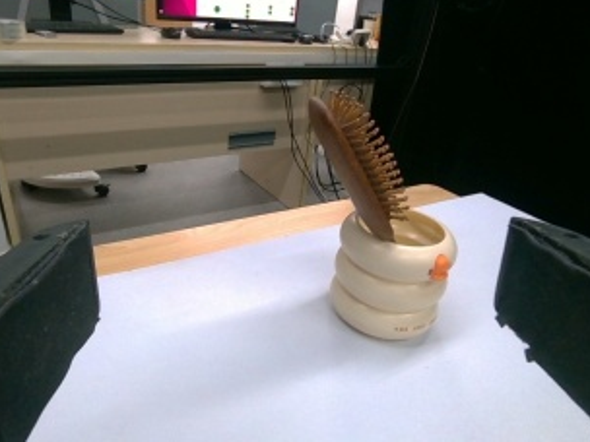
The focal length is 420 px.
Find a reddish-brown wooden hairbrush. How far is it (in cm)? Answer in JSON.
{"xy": [358, 150], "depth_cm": 31.5}
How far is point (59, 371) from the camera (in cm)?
7.6
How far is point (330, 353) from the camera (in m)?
0.370
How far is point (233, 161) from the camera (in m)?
2.461
